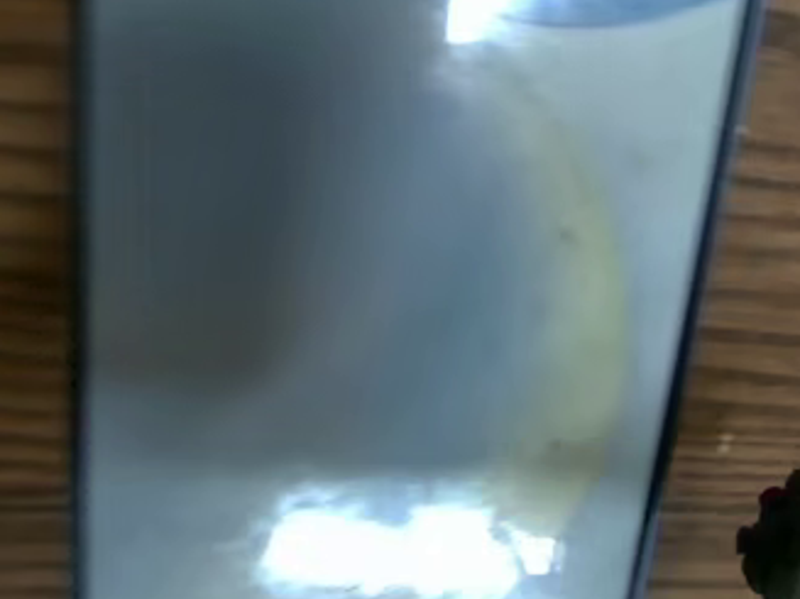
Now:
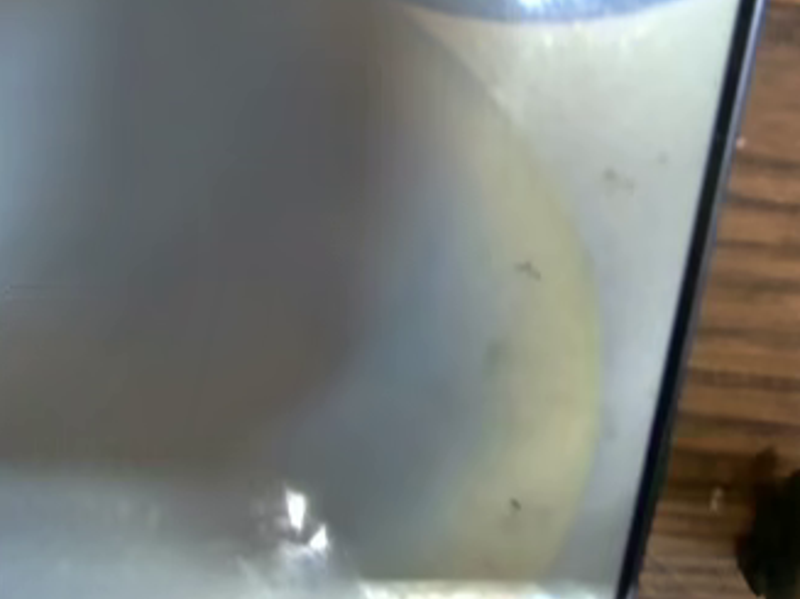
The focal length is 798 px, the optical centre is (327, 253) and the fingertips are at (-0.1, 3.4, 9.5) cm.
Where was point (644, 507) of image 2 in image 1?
[667, 438]
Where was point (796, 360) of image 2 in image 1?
[790, 318]
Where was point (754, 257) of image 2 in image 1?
[755, 229]
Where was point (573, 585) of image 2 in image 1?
[608, 504]
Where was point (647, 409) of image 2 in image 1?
[666, 357]
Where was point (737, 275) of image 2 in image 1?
[741, 244]
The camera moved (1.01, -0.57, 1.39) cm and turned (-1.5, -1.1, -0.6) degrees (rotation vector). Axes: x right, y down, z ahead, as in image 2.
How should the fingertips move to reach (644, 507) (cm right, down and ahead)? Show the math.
Match in image 1: (667, 438)
Lens distortion: small
Corrected for the turn = (667, 438) rotated by (1.5, 1.1, 0.6) degrees = (681, 421)
Parallax in y = 421 - 507 = -86 px
Pixels from centre = 421 - 253 = 168 px
Depth = (focal length · move down - pixels from centre · move ahead) / parallax = (798 · (-0.57) - 168 · 1.39) / (-86) = (-454.86 - 233.52) / (-86) = -688.38 / (-86) = 8.0 cm
Right of the camera = (x - centre x) · depth / focal length = (644 - 327) · 8.0 / 798 = 3.2 cm
Down from the camera = (y - centre y) · depth / focal length = (507 - 253) · 8.0 / 798 = 2.5 cm
From the fingertips = (right, down, depth) - fingertips = (3.2, 2.5, 8.0) - (-0.1, 3.4, 9.5) = (3.3, -0.9, -1.5) cm
Would the fingertips close on that exact spot? maybe
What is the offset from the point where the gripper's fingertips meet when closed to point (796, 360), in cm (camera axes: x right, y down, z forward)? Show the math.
Match in image 1: (790, 318)
Lens distortion: small
Corrected for the turn = (790, 318) rotated by (1.5, 1.1, 0.6) degrees = (809, 303)
Parallax in y = 303 - 360 = -57 px
Pixels from centre = 303 - 253 = 50 px
Depth = (focal length · move down - pixels from centre · move ahead) / parallax = (798 · (-0.57) - 50 · 1.39) / (-57) = (-454.86 - 69.5) / (-57) = -524.36 / (-57) = 9.2 cm
Right of the camera = (x - centre x) · depth / focal length = (796 - 327) · 9.2 / 798 = 5.4 cm
Down from the camera = (y - centre y) · depth / focal length = (360 - 253) · 9.2 / 798 = 1.2 cm
From the fingertips = (right, down, depth) - fingertips = (5.4, 1.2, 9.2) - (-0.1, 3.4, 9.5) = (5.5, -2.2, -0.3) cm
Would the fingertips close on that exact spot? no
